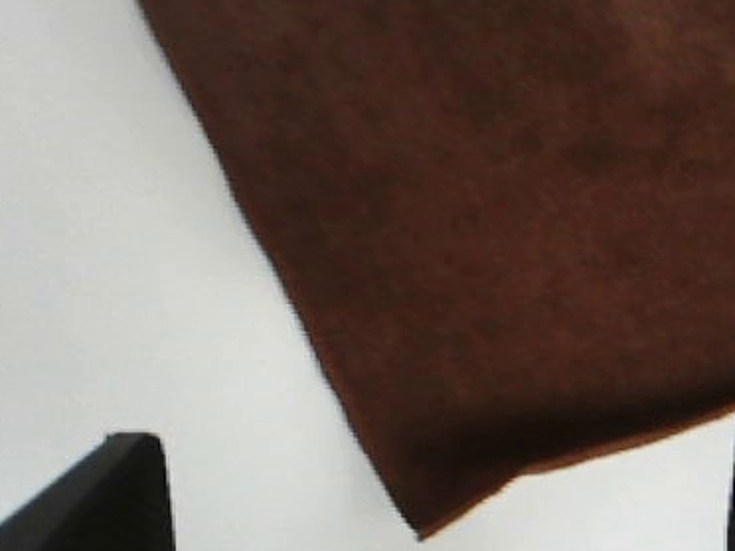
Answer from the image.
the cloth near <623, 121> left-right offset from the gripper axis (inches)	2.7 right
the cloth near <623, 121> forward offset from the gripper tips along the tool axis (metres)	0.234
